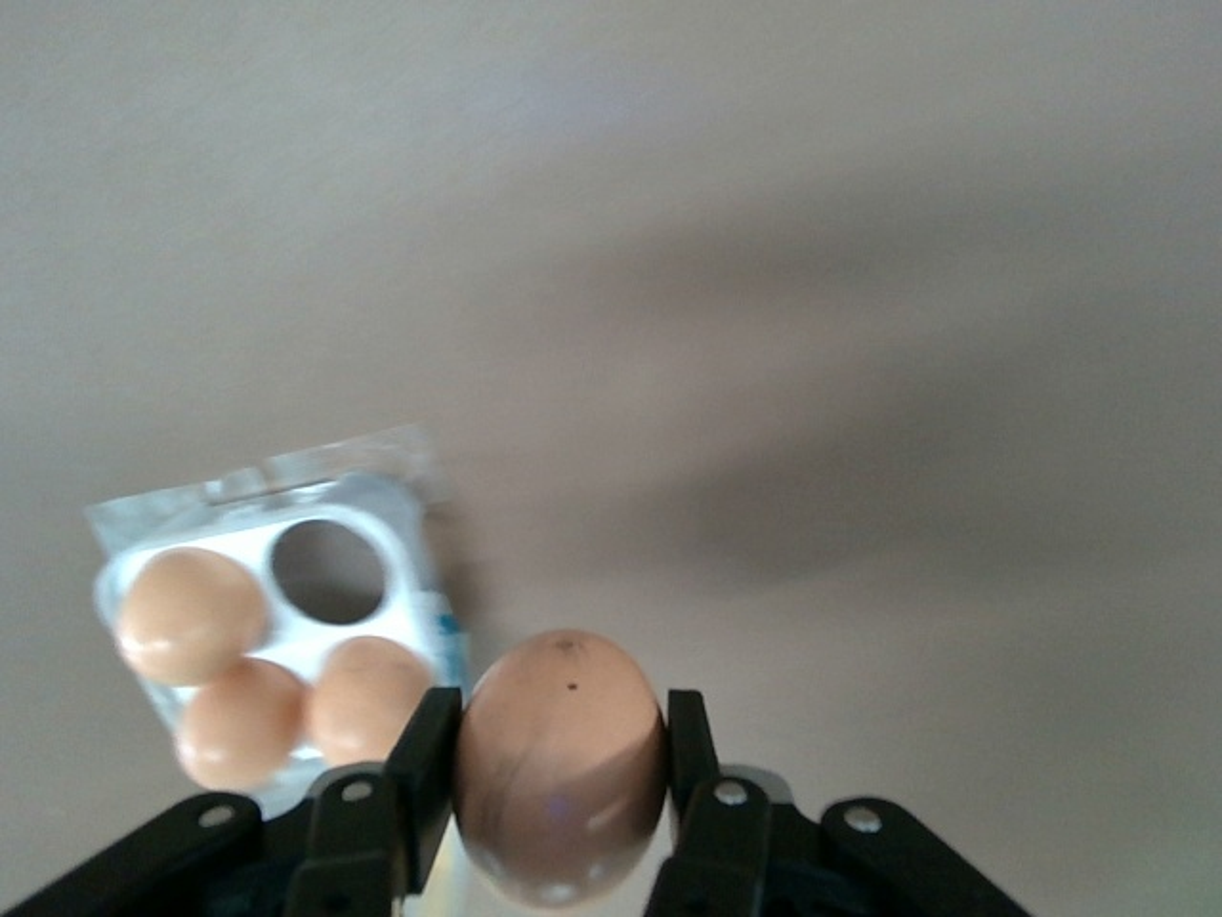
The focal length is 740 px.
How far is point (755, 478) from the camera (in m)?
0.262
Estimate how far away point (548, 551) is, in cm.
27.5
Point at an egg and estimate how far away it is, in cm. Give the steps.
Location: (193, 612)
Opposite edges: (161, 681), (223, 556)
Size in the image = √((223 − 161)² + (681 − 556)²) = 140 px
Physical size ≈ 4.2 cm
Distance from the camera = focal length × physical size ÷ size in the image = 740 × 4.2 ÷ 140 = 22.2 cm
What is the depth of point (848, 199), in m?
0.226
